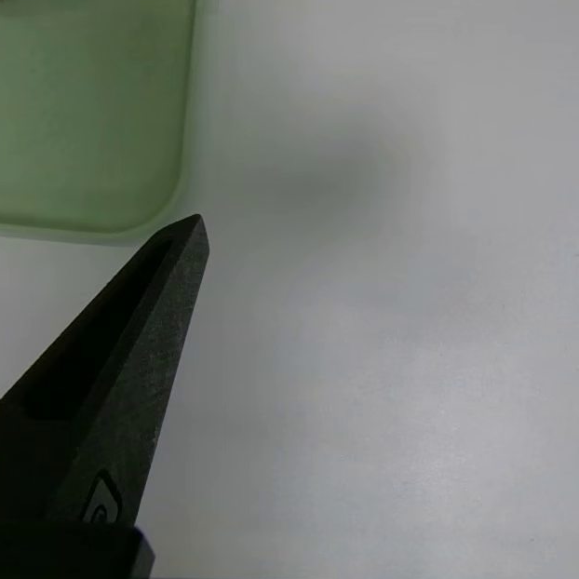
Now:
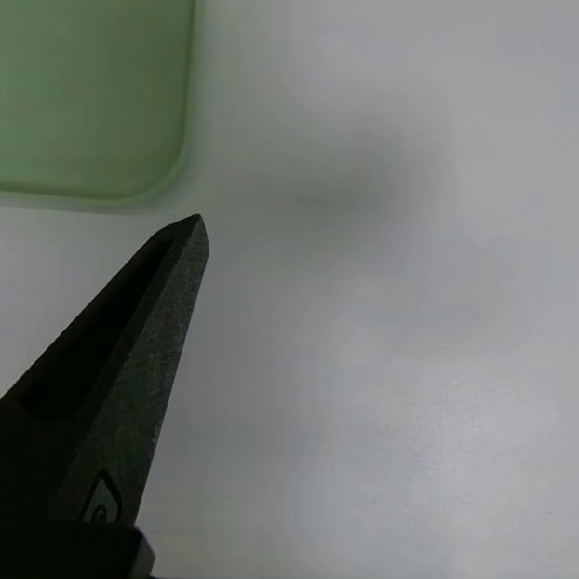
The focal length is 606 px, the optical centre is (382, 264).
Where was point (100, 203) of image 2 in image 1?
[100, 234]
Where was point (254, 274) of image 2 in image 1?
[252, 304]
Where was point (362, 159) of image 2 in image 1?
[358, 191]
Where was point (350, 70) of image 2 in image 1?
[346, 103]
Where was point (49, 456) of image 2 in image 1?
on the gripper
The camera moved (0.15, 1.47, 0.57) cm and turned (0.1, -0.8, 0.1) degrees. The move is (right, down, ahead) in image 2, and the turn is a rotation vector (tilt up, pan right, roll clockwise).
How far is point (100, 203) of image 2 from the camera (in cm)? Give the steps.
Match in image 1: (100, 234)
Lens distortion: small
Corrected for the turn = (100, 234) rotated by (-0.1, 0.8, -0.1) degrees = (110, 236)
Disparity in y = 236 - 203 = 33 px
Pixels from centre = 236 - 264 = -28 px
Depth = (focal length × move down - pixels from centre × move ahead) / disparity = (606 × 1.47 - (-28) × 0.57) / 33 = (890.82 - (-15.96)) / 33 = 906.78 / 33 = 27.5 cm
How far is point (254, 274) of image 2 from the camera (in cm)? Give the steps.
Match in image 1: (252, 304)
Lens distortion: small
Corrected for the turn = (252, 304) rotated by (-0.1, 0.8, -0.1) degrees = (261, 305)
Disparity in y = 305 - 274 = 31 px
Pixels from centre = 305 - 264 = 41 px
Depth = (focal length × move down - pixels from centre × move ahead) / disparity = (606 × 1.47 - 41 × 0.57) / 31 = (890.82 - 23.37) / 31 = 867.45 / 31 = 28.0 cm
